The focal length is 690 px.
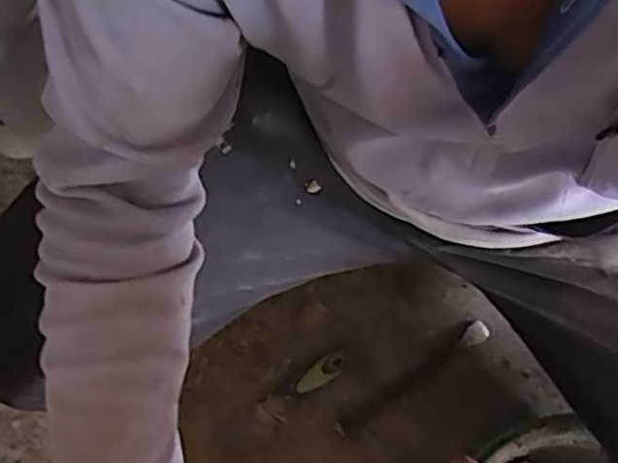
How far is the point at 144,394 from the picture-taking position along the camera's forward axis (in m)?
0.366

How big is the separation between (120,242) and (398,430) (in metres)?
0.482

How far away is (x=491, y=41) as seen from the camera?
302 millimetres

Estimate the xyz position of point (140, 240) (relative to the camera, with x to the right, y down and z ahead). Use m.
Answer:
(-0.093, 0.005, 0.383)

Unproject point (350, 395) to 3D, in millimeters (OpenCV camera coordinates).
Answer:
(46, 184, 765)

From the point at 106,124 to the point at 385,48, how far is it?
0.472 ft

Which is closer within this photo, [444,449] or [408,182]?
[408,182]

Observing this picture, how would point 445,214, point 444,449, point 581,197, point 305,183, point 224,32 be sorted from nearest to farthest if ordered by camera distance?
point 224,32 → point 581,197 → point 445,214 → point 305,183 → point 444,449

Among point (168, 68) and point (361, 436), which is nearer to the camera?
point (168, 68)

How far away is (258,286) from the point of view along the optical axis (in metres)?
0.536

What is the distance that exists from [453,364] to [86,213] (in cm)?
51.2

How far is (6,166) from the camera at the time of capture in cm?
84.6

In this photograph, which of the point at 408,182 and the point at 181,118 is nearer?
the point at 181,118

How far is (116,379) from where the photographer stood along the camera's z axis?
1.178ft

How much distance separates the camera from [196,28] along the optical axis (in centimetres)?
31.8

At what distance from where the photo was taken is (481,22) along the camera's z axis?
0.955ft

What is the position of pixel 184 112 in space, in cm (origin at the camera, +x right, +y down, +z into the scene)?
(-6.3, -6.1, 35.3)

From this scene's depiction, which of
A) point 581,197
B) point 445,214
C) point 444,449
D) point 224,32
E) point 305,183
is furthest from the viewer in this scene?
point 444,449

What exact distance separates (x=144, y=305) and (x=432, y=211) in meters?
0.188

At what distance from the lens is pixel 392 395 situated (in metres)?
0.765

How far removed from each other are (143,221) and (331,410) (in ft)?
1.473

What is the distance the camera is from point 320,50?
1.052 feet

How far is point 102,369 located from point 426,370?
48.2 centimetres
